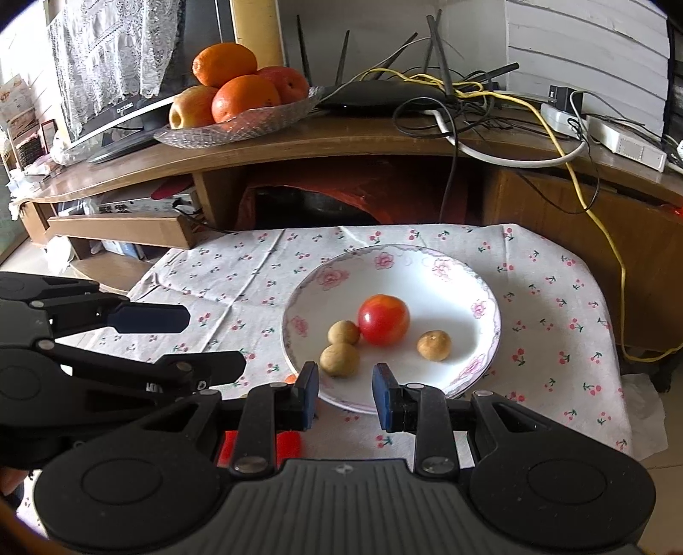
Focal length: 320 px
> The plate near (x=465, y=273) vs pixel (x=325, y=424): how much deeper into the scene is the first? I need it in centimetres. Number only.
5.2
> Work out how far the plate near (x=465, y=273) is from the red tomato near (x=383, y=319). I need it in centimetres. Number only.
9.8
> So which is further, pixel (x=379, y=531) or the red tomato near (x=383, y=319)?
red tomato near (x=383, y=319)
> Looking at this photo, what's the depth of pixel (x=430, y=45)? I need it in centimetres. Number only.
42.0
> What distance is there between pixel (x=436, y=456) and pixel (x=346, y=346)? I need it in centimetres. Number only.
18.1
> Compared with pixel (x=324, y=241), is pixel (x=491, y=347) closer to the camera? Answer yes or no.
Yes.
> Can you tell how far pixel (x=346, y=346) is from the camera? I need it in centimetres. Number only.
24.0
